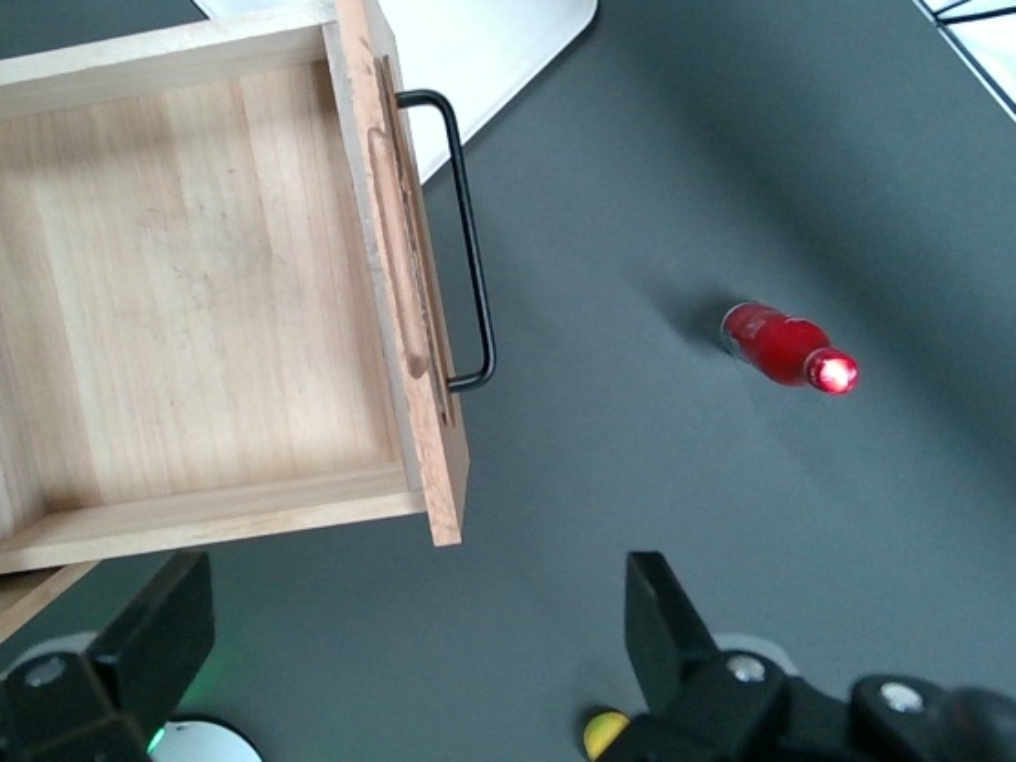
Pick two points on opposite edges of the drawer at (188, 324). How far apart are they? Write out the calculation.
Physical size: about 28.5 cm
Edge pixels: (115, 41), (244, 538)
Size in pixels = sqrt((244 - 115)^2 + (538 - 41)^2) = 513 px
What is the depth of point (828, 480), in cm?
65.1
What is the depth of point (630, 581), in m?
0.133
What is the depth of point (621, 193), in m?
0.632
